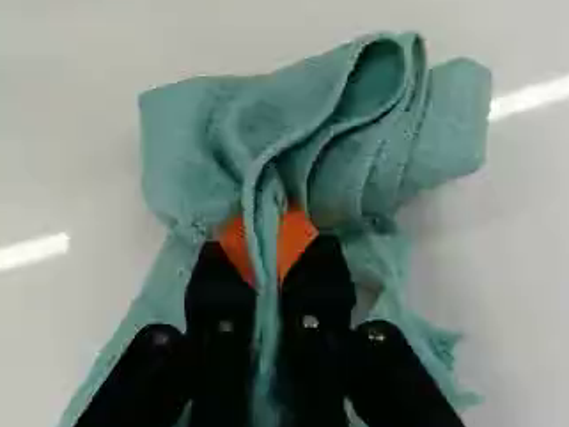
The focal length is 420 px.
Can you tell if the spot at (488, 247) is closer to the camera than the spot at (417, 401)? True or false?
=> False
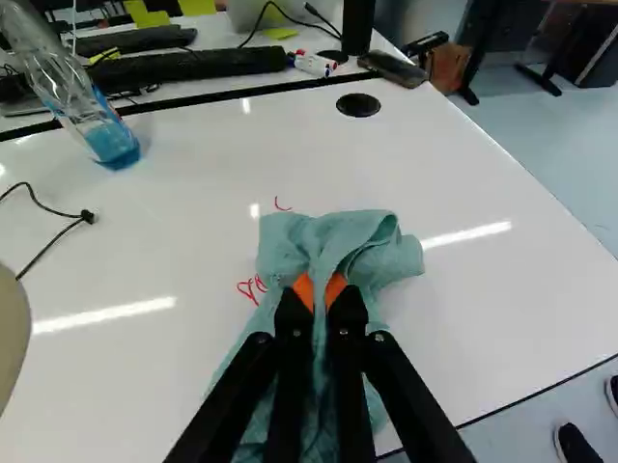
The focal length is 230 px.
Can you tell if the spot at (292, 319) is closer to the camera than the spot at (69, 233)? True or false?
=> True
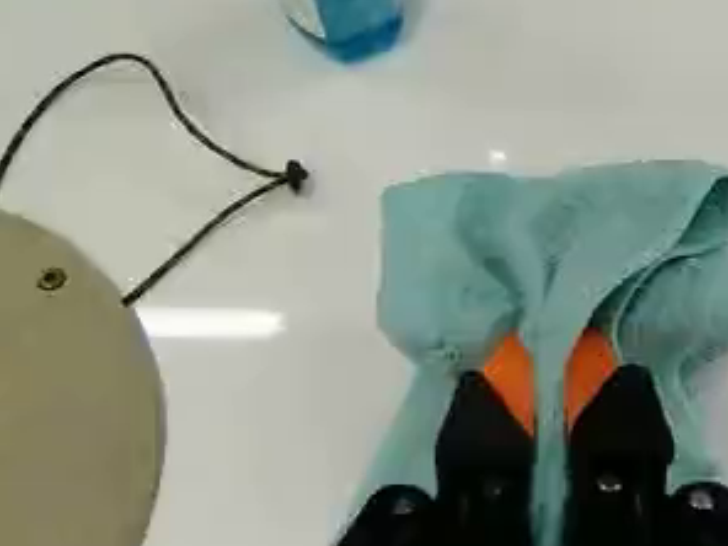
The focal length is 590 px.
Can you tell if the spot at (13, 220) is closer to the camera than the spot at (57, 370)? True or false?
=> False
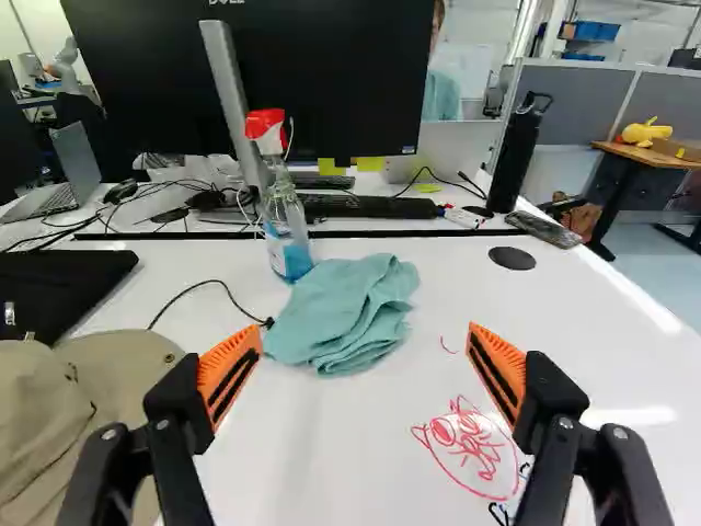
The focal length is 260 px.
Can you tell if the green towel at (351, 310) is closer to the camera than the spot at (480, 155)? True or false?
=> True
